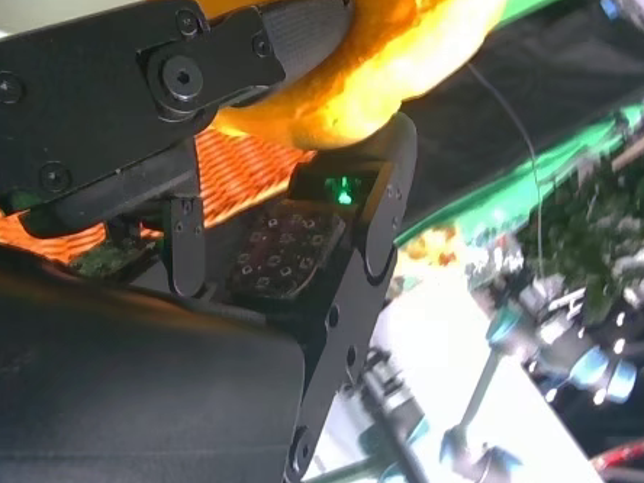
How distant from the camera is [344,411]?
165.9cm

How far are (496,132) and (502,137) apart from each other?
12 millimetres

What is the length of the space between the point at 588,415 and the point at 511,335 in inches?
157.70

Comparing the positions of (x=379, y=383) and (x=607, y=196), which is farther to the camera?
(x=607, y=196)

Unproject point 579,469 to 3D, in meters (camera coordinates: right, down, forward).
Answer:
(0.812, 0.717, 1.821)

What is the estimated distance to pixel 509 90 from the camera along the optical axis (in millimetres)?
981

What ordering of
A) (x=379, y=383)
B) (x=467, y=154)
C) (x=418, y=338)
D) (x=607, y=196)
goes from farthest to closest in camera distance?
(x=607, y=196), (x=418, y=338), (x=379, y=383), (x=467, y=154)

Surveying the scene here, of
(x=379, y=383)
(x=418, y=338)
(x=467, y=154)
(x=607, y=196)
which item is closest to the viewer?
(x=467, y=154)

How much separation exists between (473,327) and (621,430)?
364.4 cm

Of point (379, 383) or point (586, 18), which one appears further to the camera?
point (379, 383)

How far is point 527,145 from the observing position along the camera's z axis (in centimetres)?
95.8

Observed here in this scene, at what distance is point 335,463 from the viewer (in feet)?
5.837

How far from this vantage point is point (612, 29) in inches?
39.92

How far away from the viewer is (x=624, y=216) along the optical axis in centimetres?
384.6

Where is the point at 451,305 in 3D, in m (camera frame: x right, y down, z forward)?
(0.439, 0.214, 1.931)

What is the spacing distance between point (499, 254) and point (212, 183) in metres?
0.683

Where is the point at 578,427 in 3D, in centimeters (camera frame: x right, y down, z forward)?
(214.6, 155.2, 482.1)

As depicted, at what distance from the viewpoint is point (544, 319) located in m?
1.114

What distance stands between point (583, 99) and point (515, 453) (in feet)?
3.545

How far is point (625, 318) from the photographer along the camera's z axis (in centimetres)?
545.3

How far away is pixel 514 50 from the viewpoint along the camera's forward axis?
999 millimetres

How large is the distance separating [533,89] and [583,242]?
3.201m
